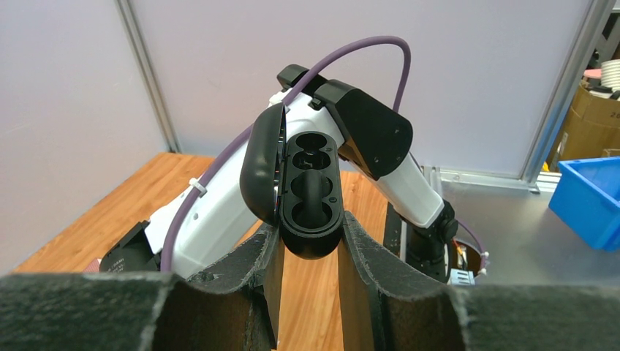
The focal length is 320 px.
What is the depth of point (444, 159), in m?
0.826
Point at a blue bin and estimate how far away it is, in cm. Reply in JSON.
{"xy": [584, 204], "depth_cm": 59.9}
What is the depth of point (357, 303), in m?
0.087
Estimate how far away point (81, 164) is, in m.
0.742
